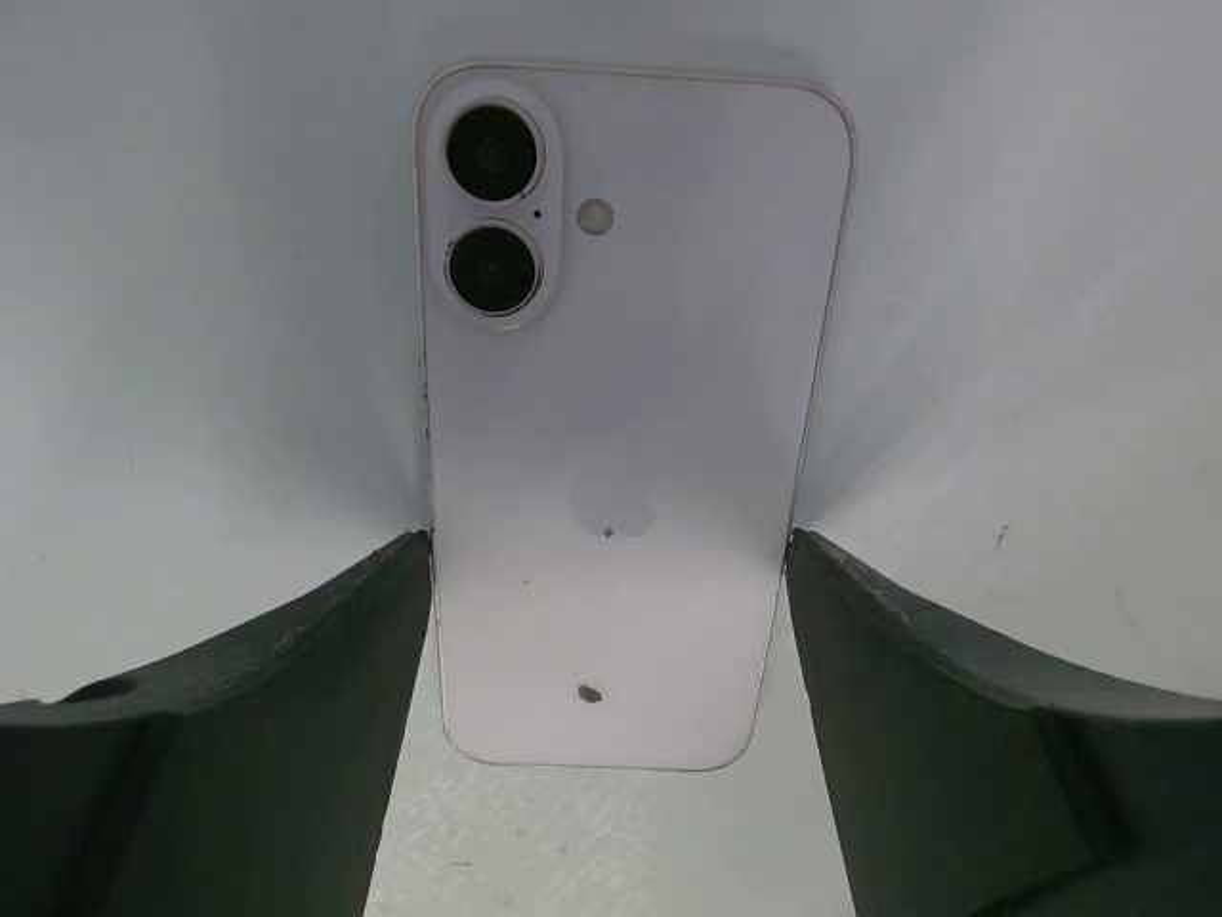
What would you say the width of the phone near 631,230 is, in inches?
2.8in
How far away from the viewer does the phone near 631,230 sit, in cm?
12.3cm
